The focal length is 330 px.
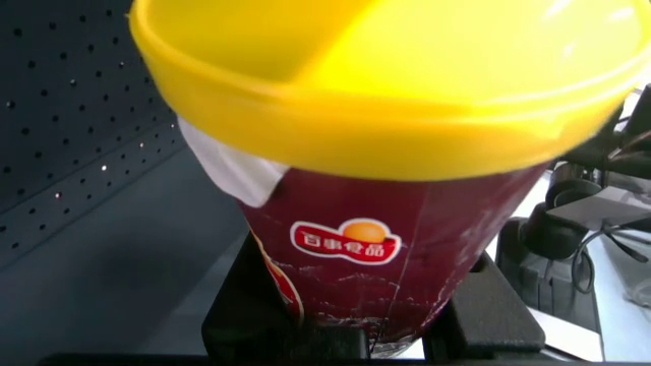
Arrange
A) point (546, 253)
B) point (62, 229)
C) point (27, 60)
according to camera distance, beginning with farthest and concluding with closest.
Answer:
1. point (546, 253)
2. point (62, 229)
3. point (27, 60)

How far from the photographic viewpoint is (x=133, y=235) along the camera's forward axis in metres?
0.335

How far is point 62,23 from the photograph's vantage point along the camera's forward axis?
0.846 ft

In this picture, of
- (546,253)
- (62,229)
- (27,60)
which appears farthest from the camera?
(546,253)

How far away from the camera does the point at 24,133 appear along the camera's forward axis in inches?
10.50

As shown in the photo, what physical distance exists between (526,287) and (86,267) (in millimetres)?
514

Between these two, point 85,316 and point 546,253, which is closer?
point 85,316

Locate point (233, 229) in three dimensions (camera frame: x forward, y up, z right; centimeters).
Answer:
(37.1, -4.4, -10.3)

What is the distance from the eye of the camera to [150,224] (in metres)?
0.349

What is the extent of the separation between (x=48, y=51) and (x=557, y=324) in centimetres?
59.6

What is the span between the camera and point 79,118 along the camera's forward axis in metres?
0.305

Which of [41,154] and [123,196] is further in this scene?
[123,196]

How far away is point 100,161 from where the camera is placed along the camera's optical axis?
1.128 feet

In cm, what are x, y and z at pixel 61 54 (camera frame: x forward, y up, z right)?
(27.0, 11.0, -21.6)

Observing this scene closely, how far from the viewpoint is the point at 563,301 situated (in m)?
0.448

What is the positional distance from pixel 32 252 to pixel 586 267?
25.91 inches

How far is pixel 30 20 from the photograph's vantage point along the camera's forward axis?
237 mm

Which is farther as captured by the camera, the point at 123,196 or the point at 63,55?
the point at 123,196

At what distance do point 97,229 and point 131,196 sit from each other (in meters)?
0.052

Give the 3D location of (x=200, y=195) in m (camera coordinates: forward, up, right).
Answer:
(0.394, -0.007, -0.148)

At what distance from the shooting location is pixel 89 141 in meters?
0.324

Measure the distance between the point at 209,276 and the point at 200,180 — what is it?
13.5 centimetres
